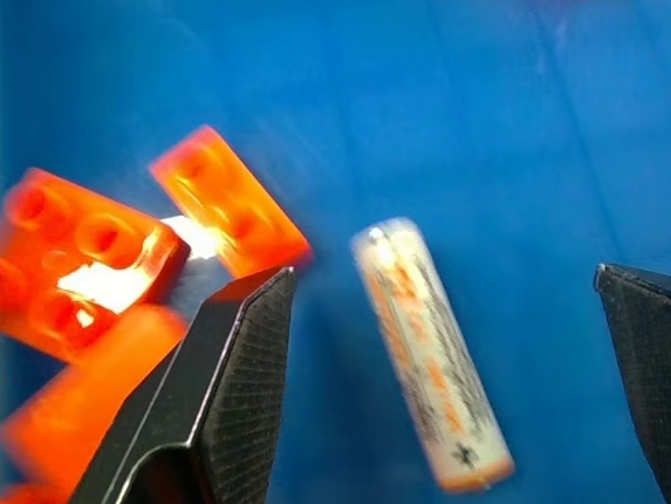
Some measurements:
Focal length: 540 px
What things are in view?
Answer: There are several orange-red toy bricks, a white stick-like object with orange and dark markings, and two dark gripper fingers over a blue surface.
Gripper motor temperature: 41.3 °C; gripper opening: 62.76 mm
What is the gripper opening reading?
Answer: The gripper opening reads 62.76 mm.
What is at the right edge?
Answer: A dark gripper finger
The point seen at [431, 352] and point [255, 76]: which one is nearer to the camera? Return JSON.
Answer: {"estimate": "point seen at [431, 352]"}
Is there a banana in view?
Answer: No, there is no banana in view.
